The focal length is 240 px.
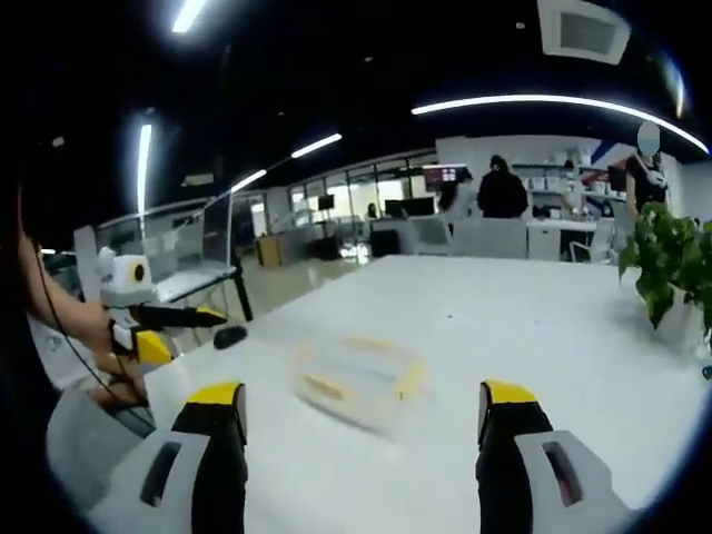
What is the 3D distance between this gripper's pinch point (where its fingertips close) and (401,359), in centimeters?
29.8

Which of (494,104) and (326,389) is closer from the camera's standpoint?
(326,389)

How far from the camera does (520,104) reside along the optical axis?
2642mm

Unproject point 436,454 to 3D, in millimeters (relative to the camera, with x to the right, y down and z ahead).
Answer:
(89, 208, 202)

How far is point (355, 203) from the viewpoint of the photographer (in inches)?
210.60

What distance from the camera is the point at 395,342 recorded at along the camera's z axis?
460 millimetres

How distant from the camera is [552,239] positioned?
6.572 ft

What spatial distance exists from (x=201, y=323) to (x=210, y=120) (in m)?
3.548

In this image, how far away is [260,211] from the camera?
16.641ft

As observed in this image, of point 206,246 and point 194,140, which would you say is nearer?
point 206,246

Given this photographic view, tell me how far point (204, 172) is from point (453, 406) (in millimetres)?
5525

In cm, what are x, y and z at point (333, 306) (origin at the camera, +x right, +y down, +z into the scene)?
(-7.8, 9.6, 68.6)

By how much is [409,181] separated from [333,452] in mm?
5346

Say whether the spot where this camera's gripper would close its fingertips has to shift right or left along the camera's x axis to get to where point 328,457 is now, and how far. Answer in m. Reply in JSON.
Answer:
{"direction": "left", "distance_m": 0.048}

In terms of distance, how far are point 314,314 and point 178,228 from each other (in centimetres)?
521.6

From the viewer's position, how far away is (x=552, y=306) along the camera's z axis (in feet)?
1.488

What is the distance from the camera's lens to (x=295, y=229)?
4841mm

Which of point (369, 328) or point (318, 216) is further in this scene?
point (318, 216)

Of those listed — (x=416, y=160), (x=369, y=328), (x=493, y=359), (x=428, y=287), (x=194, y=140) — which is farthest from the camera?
(x=416, y=160)

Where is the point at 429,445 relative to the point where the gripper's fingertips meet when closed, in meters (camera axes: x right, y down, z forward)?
(0.073, 0.150, 0.090)

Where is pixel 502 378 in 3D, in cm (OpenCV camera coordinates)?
(22.4, 16.5, 29.4)

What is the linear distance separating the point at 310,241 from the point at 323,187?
146.2cm

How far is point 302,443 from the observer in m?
0.241

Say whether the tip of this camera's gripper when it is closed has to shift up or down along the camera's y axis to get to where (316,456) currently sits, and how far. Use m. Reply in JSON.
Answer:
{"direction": "down", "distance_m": 0.167}

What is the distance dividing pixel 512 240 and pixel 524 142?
4164 millimetres

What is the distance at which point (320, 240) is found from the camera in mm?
4946

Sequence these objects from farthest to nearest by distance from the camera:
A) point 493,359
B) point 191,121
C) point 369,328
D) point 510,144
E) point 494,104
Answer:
point 510,144, point 494,104, point 191,121, point 369,328, point 493,359
